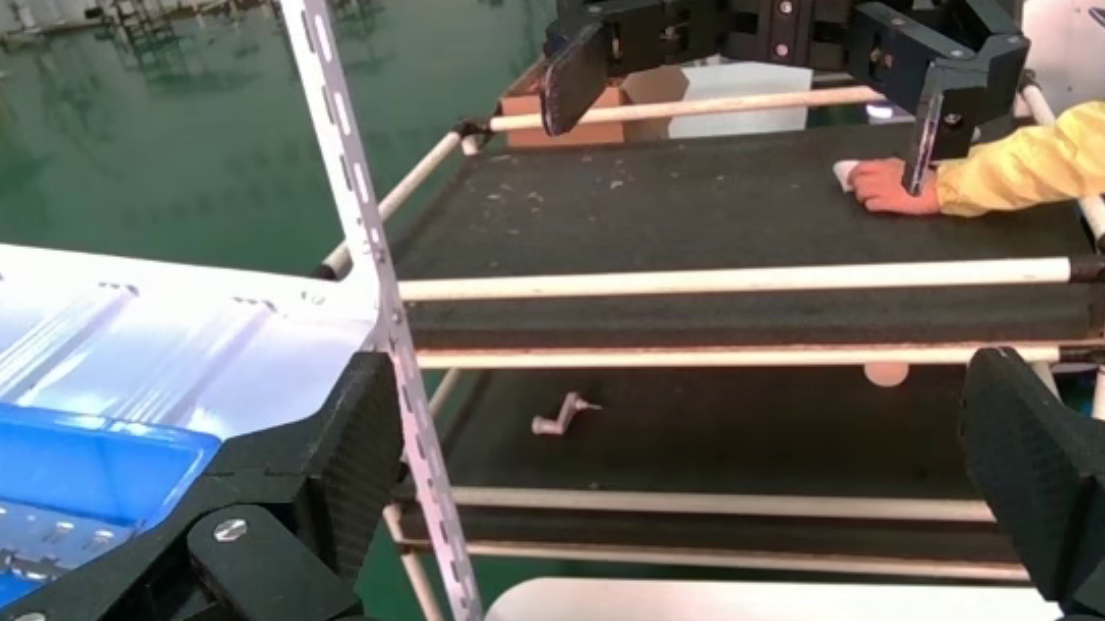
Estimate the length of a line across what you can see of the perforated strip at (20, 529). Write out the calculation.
True size: about 4.0 cm
Endpoints: (12, 576), (25, 503)
Size in the image = sqrt((25 - 12)^2 + (576 - 503)^2) = 74 px
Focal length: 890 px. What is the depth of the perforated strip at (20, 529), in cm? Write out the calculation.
Distance from the camera = focal length * true size / size in the image = 890 * 4.0 / 74 = 48.1 cm
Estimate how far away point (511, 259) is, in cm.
137.1
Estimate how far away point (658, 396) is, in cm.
167.7
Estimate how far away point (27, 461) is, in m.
0.47
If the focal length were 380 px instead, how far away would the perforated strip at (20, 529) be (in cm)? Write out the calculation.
Distance from the camera = focal length * true size / size in the image = 380 * 4.0 / 74 = 20.5 cm
